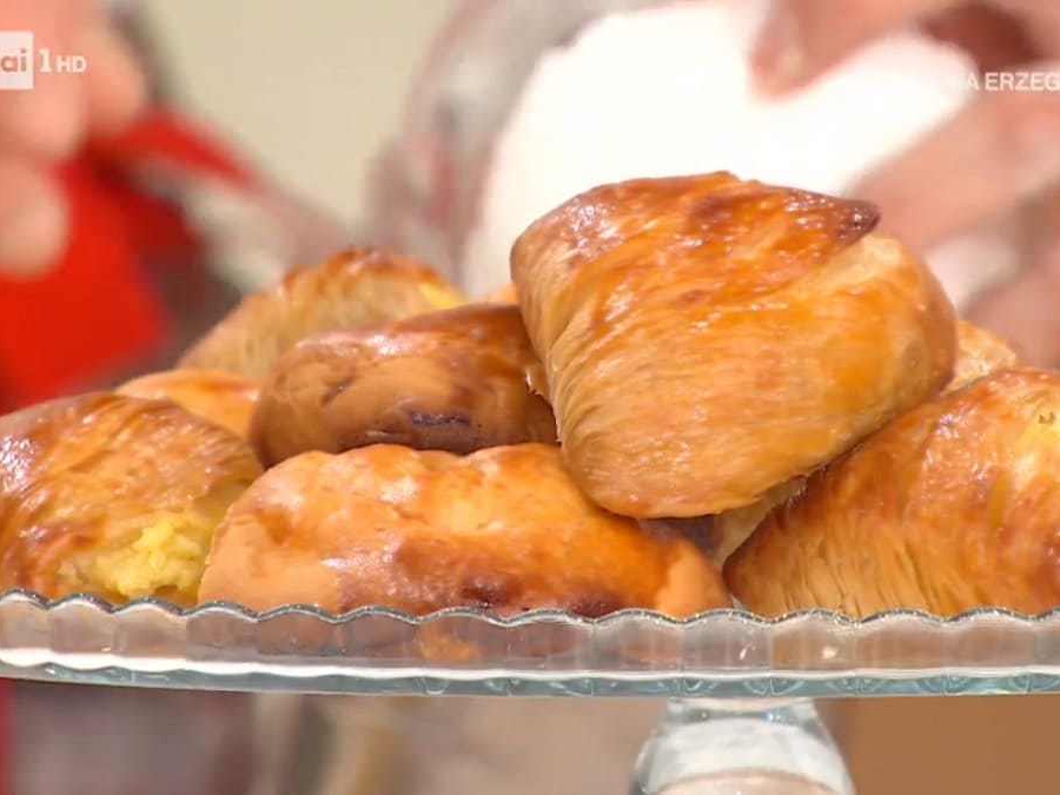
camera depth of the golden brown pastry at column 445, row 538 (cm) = 38.1
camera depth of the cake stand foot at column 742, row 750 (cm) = 46.8
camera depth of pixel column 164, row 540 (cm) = 39.9
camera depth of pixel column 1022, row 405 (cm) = 39.1
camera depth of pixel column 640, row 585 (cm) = 38.1
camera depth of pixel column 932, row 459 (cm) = 38.6
